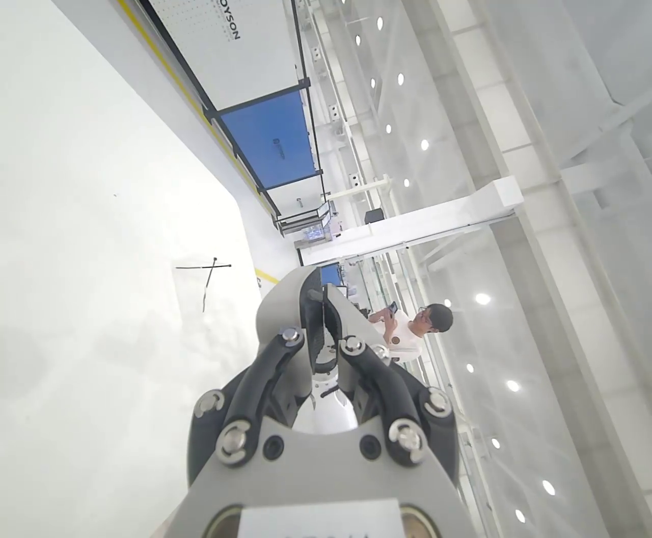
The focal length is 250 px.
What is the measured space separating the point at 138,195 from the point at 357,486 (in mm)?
410

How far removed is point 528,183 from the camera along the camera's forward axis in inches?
93.40

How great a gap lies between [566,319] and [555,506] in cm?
270.4

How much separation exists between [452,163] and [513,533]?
5.96 metres

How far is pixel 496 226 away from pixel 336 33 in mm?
4938

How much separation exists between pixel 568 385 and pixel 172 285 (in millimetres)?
3832

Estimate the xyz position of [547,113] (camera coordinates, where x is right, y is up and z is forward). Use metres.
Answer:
(2.239, 1.697, 2.182)

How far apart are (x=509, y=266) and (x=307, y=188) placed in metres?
2.95

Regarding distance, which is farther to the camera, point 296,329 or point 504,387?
point 504,387

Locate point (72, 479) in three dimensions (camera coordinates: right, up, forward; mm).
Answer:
(-189, -147, 161)

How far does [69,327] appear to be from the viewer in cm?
19.3

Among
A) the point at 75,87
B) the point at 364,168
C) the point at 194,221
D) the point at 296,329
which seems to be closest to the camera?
the point at 296,329

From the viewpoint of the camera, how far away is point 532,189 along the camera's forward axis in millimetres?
2366

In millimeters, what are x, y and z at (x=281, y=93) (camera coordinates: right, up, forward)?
(-353, 1672, 2013)

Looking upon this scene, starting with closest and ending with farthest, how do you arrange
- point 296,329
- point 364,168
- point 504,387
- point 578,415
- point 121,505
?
point 296,329 < point 121,505 < point 578,415 < point 504,387 < point 364,168

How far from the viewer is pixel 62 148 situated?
0.22 meters

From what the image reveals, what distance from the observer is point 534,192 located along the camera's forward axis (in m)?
2.36

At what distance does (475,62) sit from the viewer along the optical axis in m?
2.54

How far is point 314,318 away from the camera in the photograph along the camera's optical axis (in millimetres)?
118

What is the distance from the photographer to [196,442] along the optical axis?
64 millimetres

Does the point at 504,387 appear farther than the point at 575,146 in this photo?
Yes

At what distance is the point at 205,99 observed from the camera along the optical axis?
1903mm

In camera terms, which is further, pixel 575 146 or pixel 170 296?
pixel 575 146
